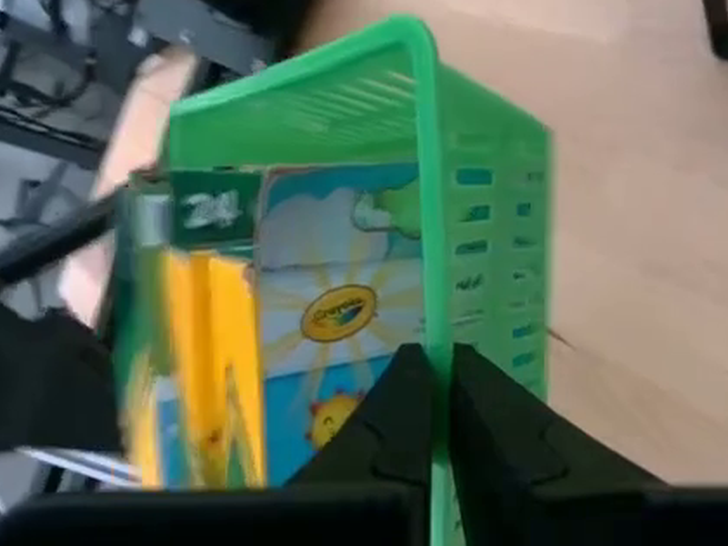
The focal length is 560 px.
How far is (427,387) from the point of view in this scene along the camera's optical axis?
0.276 feet

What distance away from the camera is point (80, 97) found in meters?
1.922

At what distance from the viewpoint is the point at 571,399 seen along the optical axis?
0.921 feet

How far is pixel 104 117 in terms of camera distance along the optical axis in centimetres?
184.3

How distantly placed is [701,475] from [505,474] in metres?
0.235

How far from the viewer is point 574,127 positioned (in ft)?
0.969

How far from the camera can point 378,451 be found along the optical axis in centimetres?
6.5

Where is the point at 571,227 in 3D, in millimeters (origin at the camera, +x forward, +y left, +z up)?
(290, -109, 24)

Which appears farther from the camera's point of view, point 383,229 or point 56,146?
point 56,146

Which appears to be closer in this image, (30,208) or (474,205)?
(474,205)

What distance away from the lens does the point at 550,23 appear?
0.310 metres

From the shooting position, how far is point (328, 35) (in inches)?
16.29

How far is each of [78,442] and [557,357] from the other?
21.8cm

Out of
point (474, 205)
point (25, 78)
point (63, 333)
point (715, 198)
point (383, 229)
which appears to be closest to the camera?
point (474, 205)

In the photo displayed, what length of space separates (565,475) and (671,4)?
295 mm

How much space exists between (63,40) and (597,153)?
7.825 feet

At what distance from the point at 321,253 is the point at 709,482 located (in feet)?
0.720

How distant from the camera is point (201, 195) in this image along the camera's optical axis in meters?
0.154

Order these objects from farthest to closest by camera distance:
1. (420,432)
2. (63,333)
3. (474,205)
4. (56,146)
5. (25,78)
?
(25,78), (56,146), (63,333), (474,205), (420,432)

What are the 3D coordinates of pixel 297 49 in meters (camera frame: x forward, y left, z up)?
(0.429, 0.050, 0.169)

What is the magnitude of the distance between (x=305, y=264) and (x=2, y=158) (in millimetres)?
2734

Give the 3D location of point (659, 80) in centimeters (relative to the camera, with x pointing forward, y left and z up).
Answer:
(27.2, -14.7, 9.6)

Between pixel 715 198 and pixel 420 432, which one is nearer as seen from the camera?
pixel 420 432
